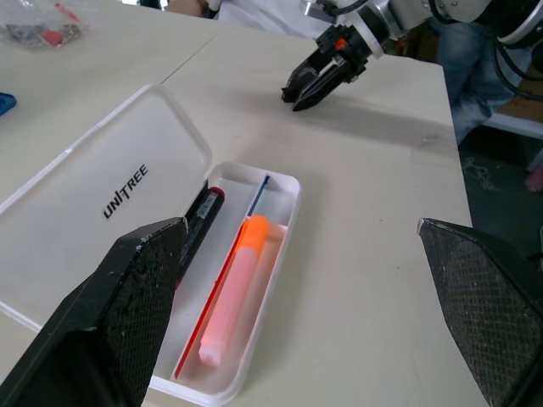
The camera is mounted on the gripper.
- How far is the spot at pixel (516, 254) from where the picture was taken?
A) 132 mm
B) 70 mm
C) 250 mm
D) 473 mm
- B) 70 mm
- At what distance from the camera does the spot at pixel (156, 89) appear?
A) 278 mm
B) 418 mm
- A) 278 mm
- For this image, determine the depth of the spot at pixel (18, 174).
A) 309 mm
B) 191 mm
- A) 309 mm
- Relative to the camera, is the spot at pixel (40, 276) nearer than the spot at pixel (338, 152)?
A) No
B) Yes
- B) Yes
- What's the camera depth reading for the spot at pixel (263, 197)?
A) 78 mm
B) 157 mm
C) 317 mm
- C) 317 mm
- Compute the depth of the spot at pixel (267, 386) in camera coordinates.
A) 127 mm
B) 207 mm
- B) 207 mm
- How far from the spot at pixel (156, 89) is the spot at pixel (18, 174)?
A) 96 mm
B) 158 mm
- B) 158 mm
